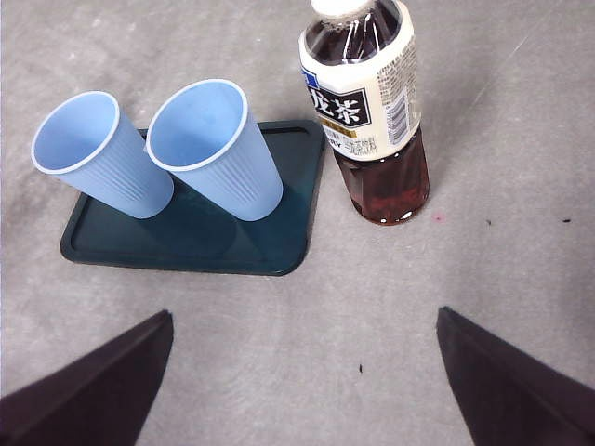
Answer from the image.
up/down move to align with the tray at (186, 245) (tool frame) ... 9.1 cm down.
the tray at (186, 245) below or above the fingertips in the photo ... Above.
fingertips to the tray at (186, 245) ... 29.2 cm.
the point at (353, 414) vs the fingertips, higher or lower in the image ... Lower.
